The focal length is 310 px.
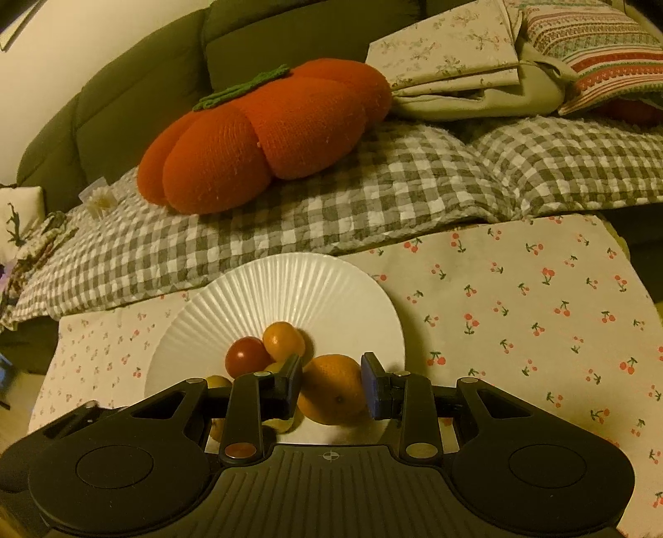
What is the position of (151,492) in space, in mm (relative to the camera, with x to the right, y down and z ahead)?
(-32, 37, 39)

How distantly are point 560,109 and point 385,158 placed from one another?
0.289 meters

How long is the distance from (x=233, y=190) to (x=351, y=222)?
0.123 m

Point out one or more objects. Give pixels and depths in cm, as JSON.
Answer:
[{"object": "orange", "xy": [334, 389], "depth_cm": 13.1}]

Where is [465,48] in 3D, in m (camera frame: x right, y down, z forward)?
(0.193, -0.345, 0.317)

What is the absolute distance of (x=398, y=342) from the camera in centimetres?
18.6

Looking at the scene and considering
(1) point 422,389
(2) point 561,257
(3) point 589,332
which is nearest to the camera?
(1) point 422,389

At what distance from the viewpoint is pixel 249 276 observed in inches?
10.88

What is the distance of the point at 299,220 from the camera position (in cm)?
31.3

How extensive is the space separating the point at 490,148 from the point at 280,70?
0.295 m

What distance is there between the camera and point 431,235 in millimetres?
264

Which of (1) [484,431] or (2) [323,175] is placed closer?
(1) [484,431]

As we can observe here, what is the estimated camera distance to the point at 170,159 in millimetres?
285

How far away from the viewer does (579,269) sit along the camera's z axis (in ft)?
0.676

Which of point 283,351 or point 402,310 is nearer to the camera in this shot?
point 283,351

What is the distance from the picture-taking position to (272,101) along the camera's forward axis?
27.1cm

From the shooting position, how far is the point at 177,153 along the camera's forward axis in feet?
0.928

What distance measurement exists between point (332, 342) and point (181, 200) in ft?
0.720
